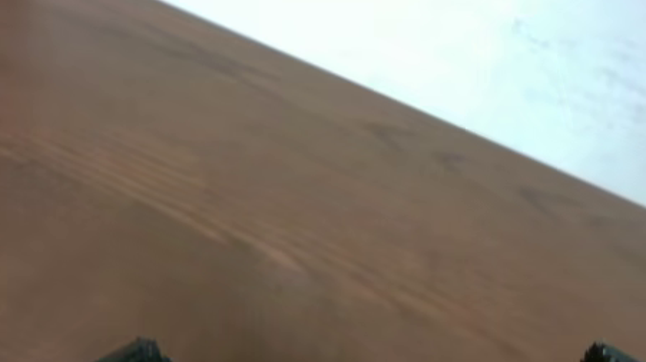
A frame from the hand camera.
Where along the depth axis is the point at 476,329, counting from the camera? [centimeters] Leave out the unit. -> 34.7
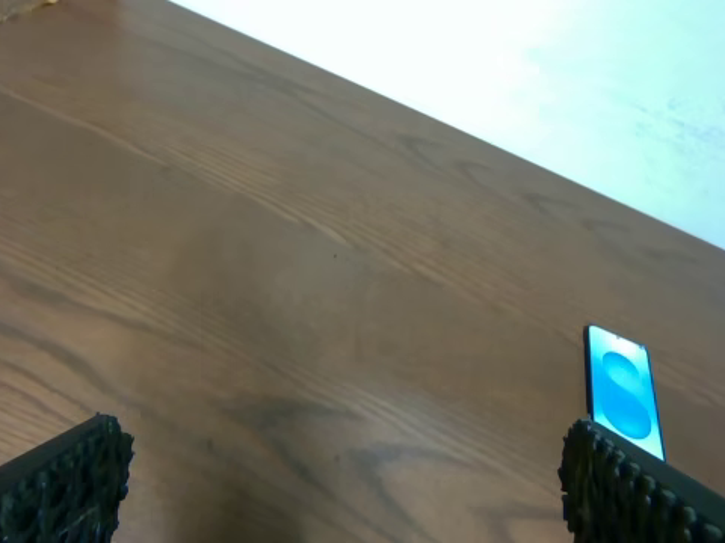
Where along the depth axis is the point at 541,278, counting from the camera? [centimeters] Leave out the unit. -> 59.5
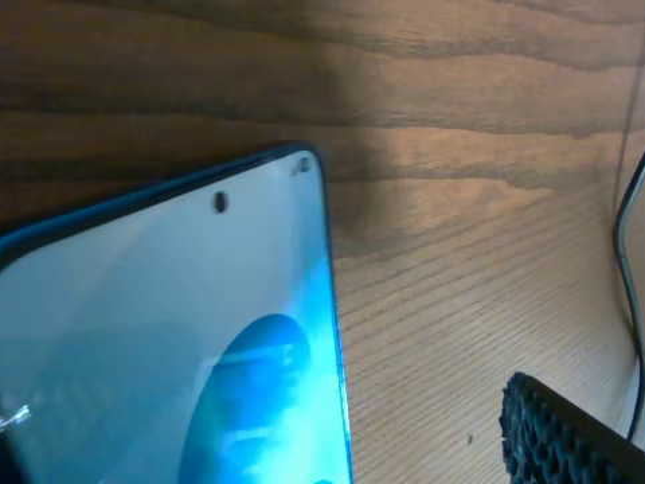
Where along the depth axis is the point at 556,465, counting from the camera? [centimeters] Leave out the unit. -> 7.3
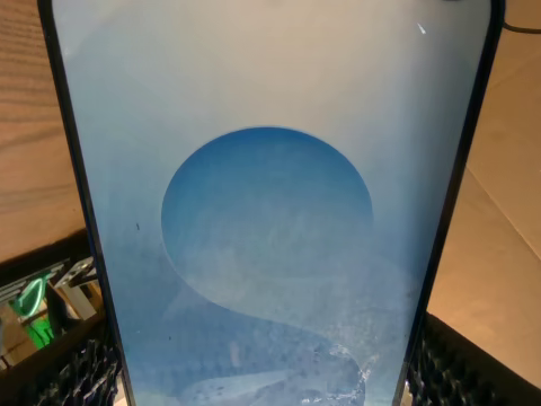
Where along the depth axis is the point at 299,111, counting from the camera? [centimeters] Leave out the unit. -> 6.5
